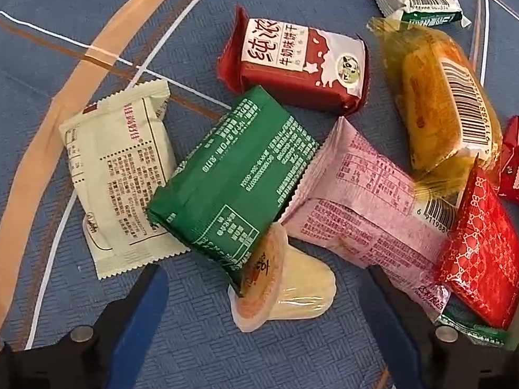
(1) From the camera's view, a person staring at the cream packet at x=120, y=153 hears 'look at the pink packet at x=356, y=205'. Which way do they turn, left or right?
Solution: right
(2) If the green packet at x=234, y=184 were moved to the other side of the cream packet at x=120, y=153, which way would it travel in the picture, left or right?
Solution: left
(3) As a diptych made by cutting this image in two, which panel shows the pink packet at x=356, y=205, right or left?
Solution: right
